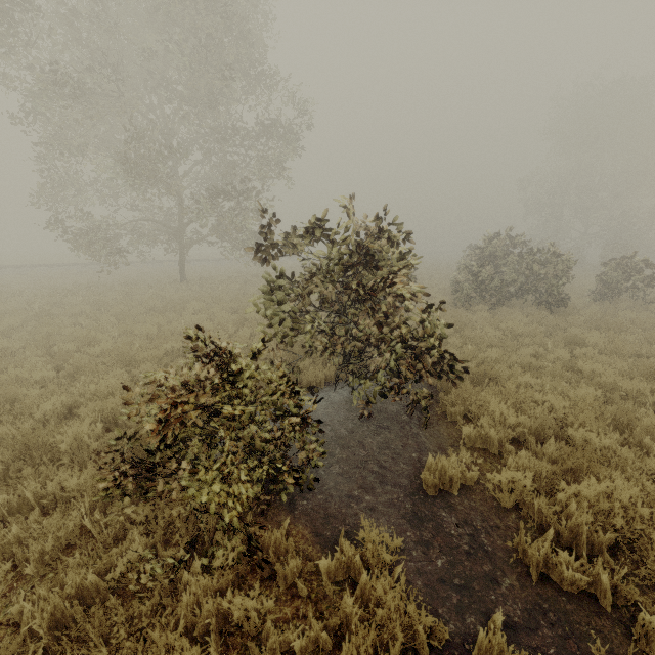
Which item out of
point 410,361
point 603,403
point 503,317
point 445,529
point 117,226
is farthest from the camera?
point 117,226

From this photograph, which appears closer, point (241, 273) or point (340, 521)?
point (340, 521)

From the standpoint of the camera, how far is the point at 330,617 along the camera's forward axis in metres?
2.72

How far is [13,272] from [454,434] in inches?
1315

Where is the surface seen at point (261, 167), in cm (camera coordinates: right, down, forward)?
(-356, -864, 1767)

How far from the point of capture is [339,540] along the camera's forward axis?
3.65 m

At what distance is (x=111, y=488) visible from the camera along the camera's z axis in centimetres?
278

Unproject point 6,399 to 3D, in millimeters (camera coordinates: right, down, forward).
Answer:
(-5618, 1263, 5734)

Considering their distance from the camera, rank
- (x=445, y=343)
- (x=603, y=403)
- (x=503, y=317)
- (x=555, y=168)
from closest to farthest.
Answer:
(x=603, y=403) < (x=445, y=343) < (x=503, y=317) < (x=555, y=168)

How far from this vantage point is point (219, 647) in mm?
2658

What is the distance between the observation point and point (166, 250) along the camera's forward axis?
2339 centimetres

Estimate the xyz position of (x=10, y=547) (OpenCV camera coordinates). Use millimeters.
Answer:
(-3226, 2236, 3336)

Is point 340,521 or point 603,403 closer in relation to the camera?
point 340,521

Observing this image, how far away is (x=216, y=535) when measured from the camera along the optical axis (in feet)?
11.2

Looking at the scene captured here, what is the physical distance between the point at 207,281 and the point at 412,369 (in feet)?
53.6

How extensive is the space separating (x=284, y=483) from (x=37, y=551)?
247 centimetres

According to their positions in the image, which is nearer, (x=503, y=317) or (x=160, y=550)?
(x=160, y=550)

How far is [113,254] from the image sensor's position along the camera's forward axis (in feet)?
58.5

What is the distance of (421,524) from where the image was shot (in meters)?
3.87

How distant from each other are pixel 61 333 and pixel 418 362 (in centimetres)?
1090

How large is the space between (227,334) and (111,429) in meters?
4.43

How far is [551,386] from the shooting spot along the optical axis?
669cm
